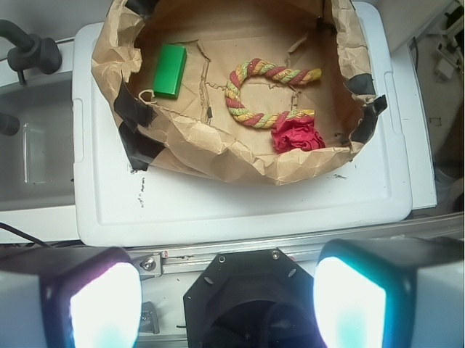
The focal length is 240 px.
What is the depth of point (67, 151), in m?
0.30
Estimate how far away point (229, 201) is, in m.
0.28
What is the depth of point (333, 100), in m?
0.29
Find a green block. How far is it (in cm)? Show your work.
Position in the image: (171, 59)
Edge pixels: (156, 68), (182, 74)
Span in the image = sqrt((182 - 156)^2 + (74 - 68)^2) = 27 px
True span: about 3.2 cm
Distance from the camera = focal length * true span / span in the image = 240 * 3.2 / 27 = 28.4 cm
